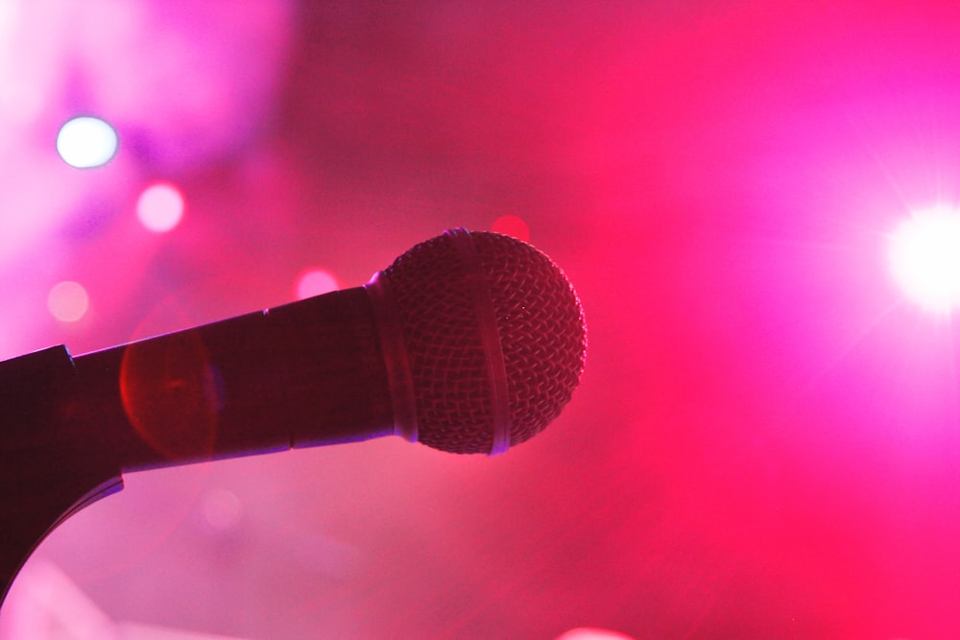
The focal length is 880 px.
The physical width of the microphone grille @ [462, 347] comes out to five centimetres.
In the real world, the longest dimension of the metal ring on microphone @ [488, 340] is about five centimetres.
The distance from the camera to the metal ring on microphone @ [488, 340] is twenty centimetres.
